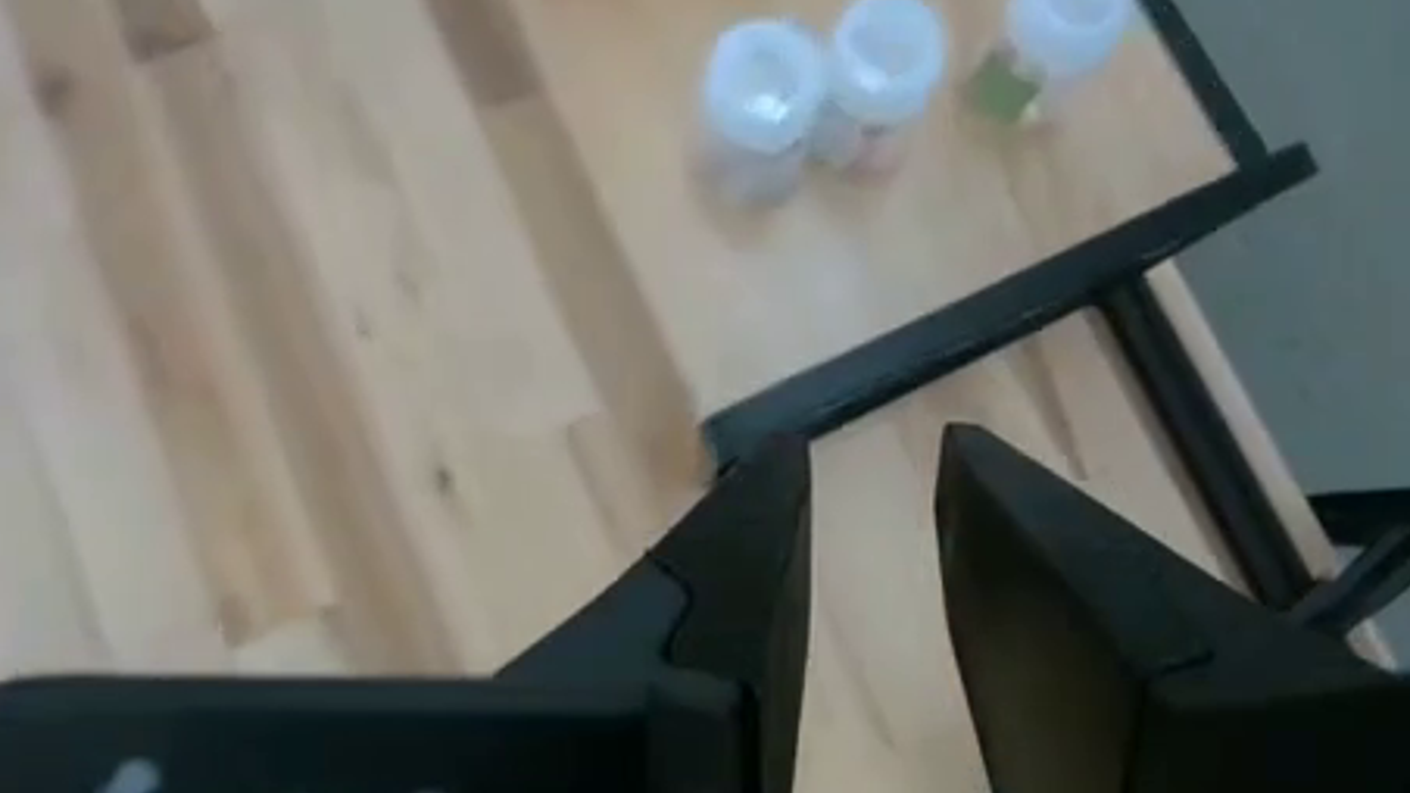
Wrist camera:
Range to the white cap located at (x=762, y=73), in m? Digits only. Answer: 0.263
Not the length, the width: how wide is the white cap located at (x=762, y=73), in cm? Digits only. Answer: 3.0
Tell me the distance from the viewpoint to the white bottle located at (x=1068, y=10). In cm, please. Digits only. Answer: 28.4
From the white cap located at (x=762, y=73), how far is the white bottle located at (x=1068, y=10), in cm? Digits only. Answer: 9.1
